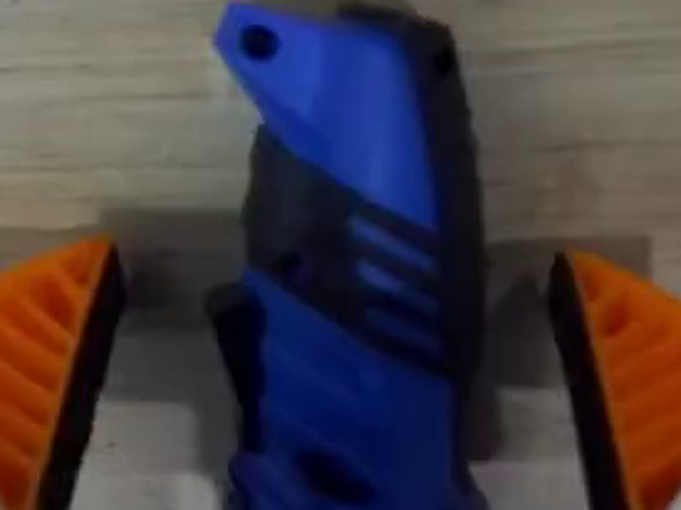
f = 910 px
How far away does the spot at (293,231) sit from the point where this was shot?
It's roughly 17.0 cm from the lens.
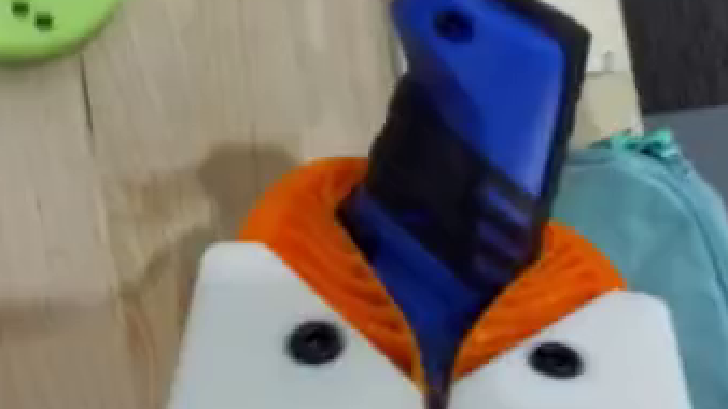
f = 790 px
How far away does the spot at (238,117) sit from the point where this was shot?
It's roughly 34.3 cm from the lens.
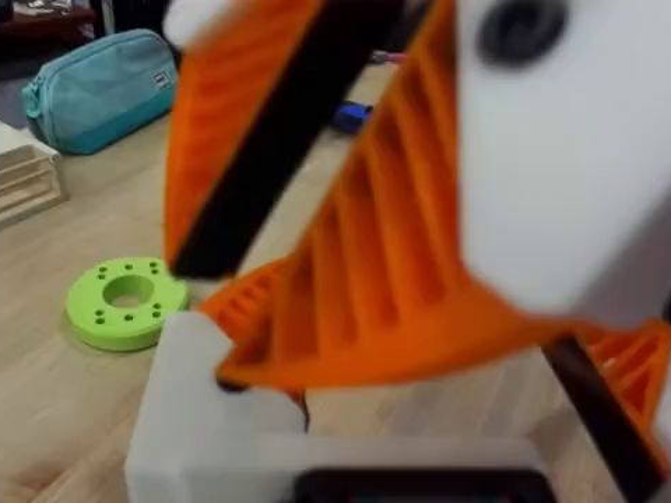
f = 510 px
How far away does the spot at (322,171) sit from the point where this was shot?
It's roughly 59.8 cm from the lens.
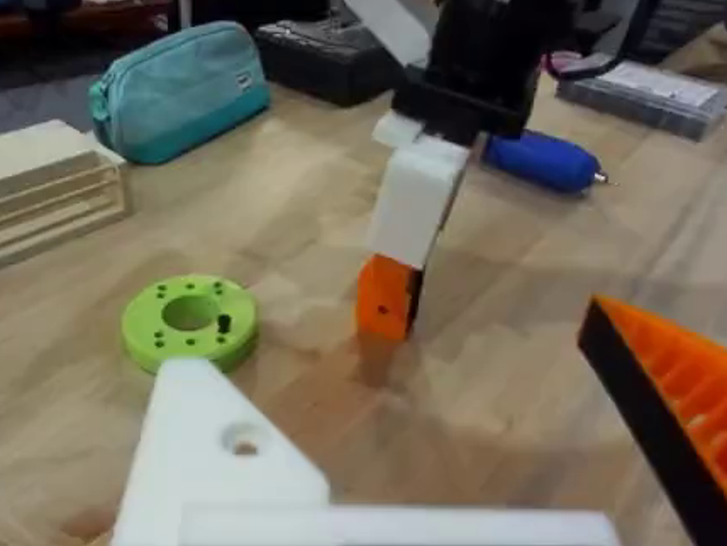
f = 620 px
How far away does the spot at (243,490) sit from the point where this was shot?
It's roughly 10.2 cm from the lens.
